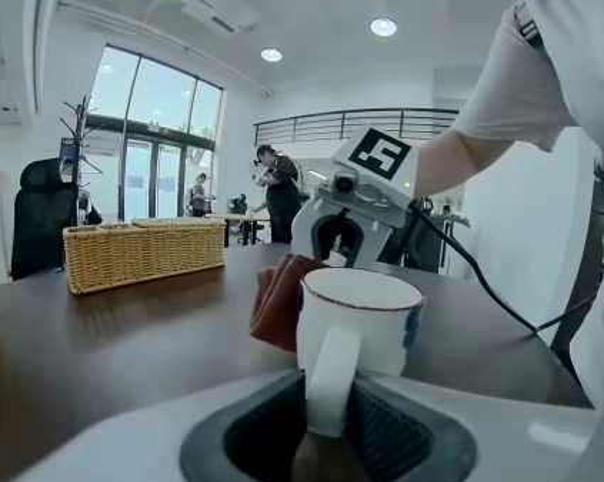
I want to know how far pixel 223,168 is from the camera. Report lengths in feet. ~18.4 feet
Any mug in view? yes
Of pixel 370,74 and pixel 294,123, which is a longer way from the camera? pixel 294,123
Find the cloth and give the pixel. 283,303
